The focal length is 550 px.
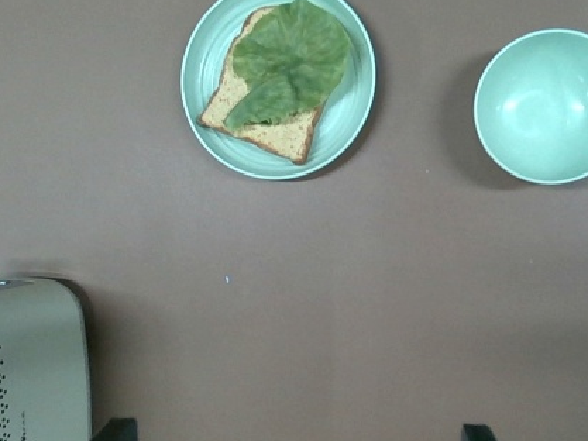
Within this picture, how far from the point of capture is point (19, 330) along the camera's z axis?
51.8 centimetres

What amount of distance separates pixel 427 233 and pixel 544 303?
5.28 inches

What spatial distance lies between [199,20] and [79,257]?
0.291m

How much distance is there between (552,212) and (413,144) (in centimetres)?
15.0

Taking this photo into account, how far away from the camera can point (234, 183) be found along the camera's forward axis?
58.7cm

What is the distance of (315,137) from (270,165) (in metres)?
0.054

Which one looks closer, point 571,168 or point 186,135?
point 571,168

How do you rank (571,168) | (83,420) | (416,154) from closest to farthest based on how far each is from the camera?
(571,168)
(416,154)
(83,420)

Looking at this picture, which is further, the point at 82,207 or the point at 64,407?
the point at 82,207

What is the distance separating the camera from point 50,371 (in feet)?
1.799

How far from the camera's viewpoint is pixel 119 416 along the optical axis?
62.1 cm

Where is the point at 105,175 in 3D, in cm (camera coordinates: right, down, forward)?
(-20.7, -4.9, 62.1)

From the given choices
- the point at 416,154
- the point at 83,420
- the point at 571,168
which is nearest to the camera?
the point at 571,168

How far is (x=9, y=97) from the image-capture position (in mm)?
645

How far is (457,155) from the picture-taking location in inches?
21.09

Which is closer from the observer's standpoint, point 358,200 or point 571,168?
point 571,168

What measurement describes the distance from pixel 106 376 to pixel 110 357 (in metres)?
0.024

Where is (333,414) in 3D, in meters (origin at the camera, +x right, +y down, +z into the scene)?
(0.042, 0.206, 0.566)

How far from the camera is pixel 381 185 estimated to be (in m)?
0.553

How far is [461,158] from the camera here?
1.755 ft

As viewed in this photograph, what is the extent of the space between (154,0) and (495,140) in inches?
15.21

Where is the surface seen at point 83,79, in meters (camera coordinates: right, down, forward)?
(-0.230, -0.154, 0.625)

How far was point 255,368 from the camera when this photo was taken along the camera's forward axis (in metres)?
0.585
